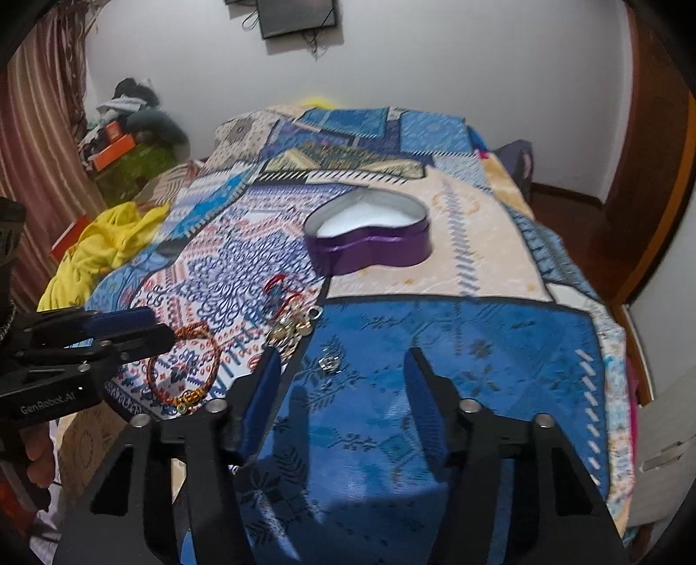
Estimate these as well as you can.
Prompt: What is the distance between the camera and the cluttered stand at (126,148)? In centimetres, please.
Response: 102.1 centimetres

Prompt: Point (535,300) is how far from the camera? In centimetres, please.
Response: 14.8 centimetres

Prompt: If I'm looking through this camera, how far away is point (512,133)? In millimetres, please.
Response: 1135 millimetres

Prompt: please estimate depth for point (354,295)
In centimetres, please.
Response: 18.9 centimetres

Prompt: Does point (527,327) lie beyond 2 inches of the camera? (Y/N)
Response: Y

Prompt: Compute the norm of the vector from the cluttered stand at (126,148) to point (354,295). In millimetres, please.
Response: 1686 millimetres

